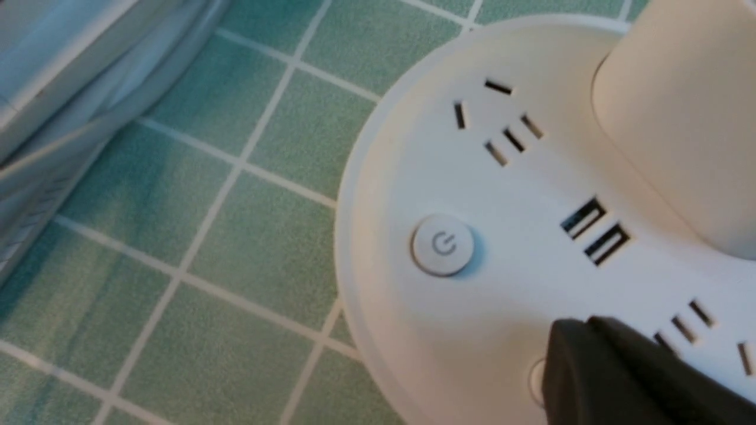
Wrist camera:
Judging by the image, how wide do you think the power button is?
Roughly 1.5 cm
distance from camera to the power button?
Roughly 13.0 cm
